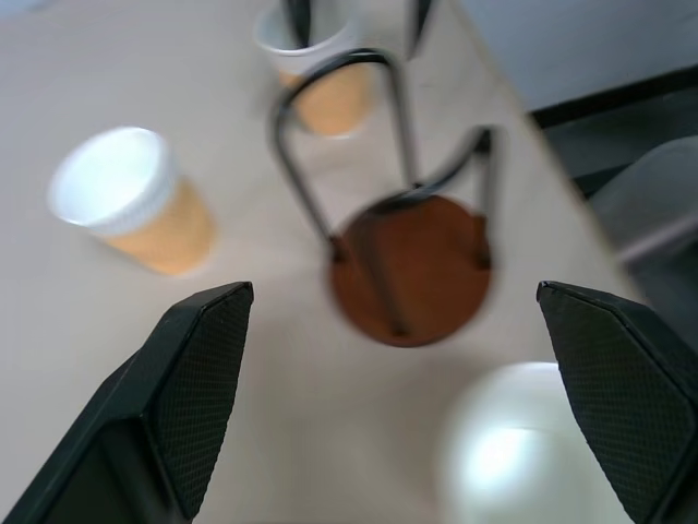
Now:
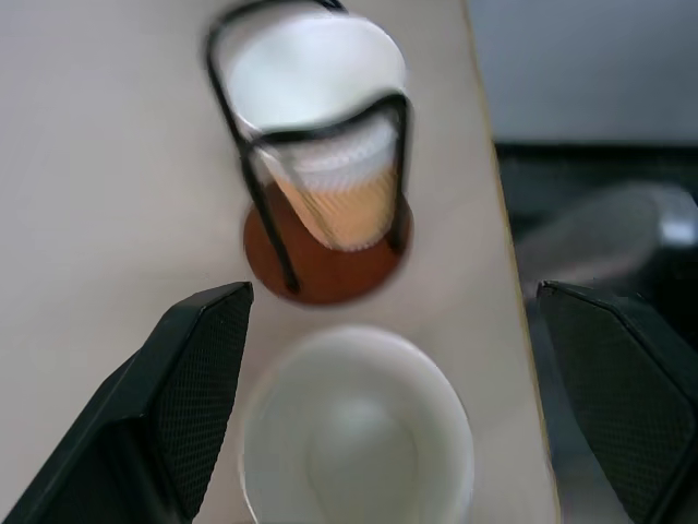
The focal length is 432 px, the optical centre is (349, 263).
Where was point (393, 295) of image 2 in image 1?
[497, 313]
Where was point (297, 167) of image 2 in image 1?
moved
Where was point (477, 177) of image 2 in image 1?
[537, 173]
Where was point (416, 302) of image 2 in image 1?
[523, 314]
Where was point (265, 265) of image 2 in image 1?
[364, 318]
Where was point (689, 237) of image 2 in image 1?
out of view
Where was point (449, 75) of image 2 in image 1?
[473, 83]
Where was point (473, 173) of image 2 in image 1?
[533, 170]
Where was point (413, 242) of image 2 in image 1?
[499, 255]
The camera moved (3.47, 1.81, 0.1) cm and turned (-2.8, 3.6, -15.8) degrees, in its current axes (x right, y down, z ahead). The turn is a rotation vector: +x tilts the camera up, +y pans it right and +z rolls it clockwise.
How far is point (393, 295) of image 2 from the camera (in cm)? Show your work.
Match in image 1: (497, 313)
Lens distortion: small
Corrected for the turn = (497, 313) rotated by (2.8, -3.6, 15.8) degrees = (451, 325)
Shift in x = 451 − 393 = 58 px
Pixels from centre = 451 − 349 = 102 px
Depth = (focal length × move right − pixels from centre × move ahead) / shift = (432 × 3.47 − 102 × 0.1) / 58 = (1499.04 − 10.2) / 58 = 1488.84 / 58 = 25.7 cm
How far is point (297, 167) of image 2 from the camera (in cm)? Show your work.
Match in image 1: it moved, so can't triangulate
Depth by eye ≈ 17.5 cm
